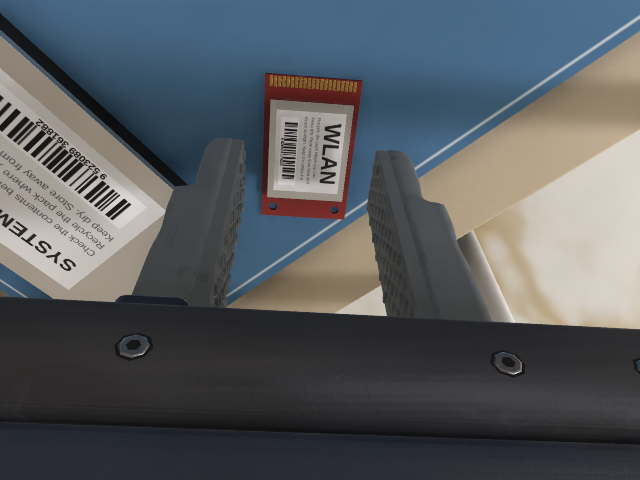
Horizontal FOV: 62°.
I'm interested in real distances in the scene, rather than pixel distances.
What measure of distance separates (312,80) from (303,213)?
0.049 meters

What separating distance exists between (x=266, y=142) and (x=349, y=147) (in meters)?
0.028

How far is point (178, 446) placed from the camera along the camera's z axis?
0.059 metres

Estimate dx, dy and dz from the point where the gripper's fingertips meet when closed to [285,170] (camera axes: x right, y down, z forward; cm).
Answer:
(-0.8, -0.3, 1.8)

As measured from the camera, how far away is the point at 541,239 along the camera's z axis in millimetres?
389

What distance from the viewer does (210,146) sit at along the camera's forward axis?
0.149m

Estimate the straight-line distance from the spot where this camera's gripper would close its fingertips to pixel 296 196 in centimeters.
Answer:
2.5

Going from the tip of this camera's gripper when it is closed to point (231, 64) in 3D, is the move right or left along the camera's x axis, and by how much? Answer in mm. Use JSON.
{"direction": "left", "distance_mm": 23}

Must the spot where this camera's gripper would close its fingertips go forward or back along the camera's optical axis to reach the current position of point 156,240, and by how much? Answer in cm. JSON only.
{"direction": "back", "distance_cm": 5.1}

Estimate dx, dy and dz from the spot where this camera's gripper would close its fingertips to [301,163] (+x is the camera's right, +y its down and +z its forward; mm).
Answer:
(-3, -6, 16)

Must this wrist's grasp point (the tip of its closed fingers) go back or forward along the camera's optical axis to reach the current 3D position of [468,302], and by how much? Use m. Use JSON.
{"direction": "back", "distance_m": 0.059}

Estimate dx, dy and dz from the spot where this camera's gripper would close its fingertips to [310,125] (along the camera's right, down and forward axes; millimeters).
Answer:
(1, -17, 9)

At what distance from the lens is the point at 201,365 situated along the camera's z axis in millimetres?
69

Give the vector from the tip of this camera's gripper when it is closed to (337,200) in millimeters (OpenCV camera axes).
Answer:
(10, 6, 25)

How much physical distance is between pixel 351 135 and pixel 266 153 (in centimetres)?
2.9

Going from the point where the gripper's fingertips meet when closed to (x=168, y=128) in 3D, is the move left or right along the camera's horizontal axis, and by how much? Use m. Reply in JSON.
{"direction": "left", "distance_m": 0.046}

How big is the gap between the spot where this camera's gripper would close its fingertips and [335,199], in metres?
0.027

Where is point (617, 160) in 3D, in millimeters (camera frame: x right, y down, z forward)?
(196, -52, 353)

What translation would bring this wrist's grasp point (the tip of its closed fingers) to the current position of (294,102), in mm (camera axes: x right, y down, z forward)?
(-4, -23, 4)

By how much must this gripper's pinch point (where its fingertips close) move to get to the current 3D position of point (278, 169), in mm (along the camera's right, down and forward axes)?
(-10, -4, 17)
